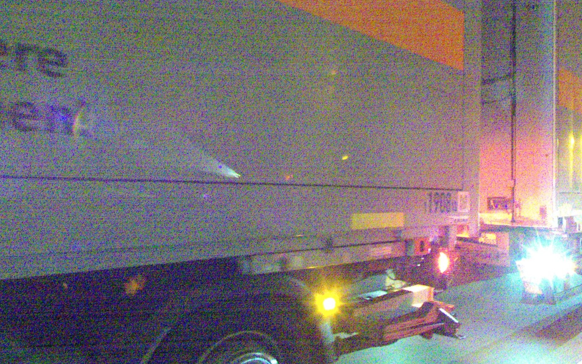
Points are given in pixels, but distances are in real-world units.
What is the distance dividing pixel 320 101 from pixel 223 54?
61cm

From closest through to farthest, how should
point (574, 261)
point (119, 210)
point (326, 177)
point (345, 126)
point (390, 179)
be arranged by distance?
point (119, 210) < point (326, 177) < point (345, 126) < point (390, 179) < point (574, 261)

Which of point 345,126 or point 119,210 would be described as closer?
point 119,210

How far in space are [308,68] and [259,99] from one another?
1.28 feet

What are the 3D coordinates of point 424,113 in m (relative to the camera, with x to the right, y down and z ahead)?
(0.96, -0.47, 2.88)

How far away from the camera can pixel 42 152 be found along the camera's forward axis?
1.54 meters

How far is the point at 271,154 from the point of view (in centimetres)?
214

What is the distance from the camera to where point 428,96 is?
2.90 metres

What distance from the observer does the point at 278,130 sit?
2145mm

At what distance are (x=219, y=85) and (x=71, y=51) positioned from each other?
0.58 metres

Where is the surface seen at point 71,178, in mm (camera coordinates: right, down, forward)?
(-799, -10, 1591)

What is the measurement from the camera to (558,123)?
13.9 feet

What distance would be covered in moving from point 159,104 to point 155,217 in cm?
44

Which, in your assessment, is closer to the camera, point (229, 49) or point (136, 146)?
point (136, 146)

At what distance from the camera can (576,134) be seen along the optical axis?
4474 millimetres

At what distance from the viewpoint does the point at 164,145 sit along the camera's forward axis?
178 centimetres

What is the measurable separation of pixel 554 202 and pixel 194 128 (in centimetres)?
401

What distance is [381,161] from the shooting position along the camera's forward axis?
102 inches

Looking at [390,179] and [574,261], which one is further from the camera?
[574,261]

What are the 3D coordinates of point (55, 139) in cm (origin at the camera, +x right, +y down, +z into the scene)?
(-84, -15, 157)

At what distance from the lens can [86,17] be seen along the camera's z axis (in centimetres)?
163

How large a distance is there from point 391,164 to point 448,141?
2.28 ft

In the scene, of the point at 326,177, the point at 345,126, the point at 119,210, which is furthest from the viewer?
the point at 345,126
